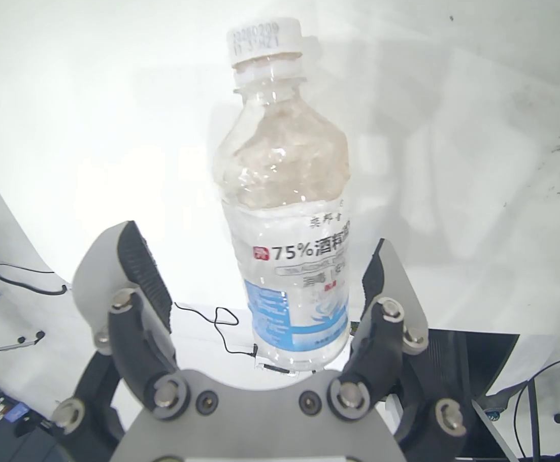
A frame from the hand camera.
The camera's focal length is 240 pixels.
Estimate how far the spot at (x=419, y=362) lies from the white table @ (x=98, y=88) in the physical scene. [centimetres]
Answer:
Best guess: 21.2 centimetres.
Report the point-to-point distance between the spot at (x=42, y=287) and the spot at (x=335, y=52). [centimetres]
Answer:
approx 199.8 centimetres
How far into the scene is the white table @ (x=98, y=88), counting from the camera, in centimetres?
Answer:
The depth is 13.7 centimetres.
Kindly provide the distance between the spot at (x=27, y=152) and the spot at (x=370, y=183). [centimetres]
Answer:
It's about 25.7 centimetres.
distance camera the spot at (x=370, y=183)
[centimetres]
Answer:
Roughly 14.9 centimetres from the viewpoint.
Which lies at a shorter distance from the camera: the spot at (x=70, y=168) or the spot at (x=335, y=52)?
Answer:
The spot at (x=335, y=52) is closer.
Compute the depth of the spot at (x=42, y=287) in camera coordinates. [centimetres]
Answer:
Its depth is about 134.6 centimetres.
